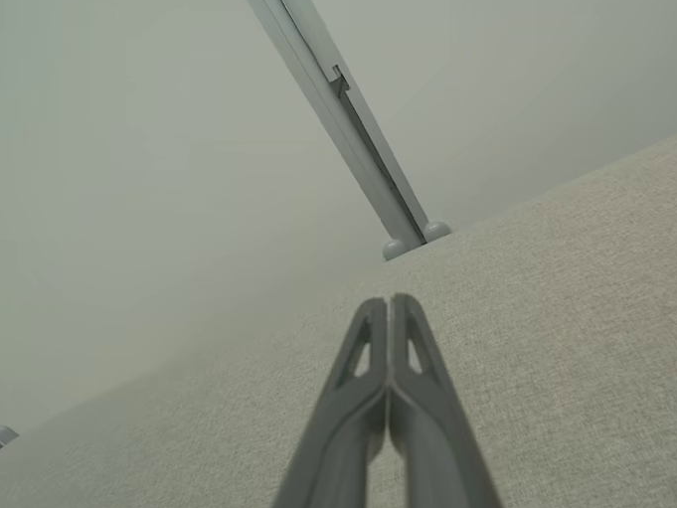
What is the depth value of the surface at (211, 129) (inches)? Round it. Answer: Around 28 inches.
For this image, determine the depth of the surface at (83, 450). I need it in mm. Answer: Its depth is about 431 millimeters.
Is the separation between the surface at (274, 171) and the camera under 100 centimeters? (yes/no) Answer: Yes.
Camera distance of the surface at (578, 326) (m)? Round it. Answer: 0.23 meters.
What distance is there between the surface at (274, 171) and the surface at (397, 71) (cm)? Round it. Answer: 23 centimeters or so.
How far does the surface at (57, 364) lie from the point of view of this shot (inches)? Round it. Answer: The depth is 39 inches.
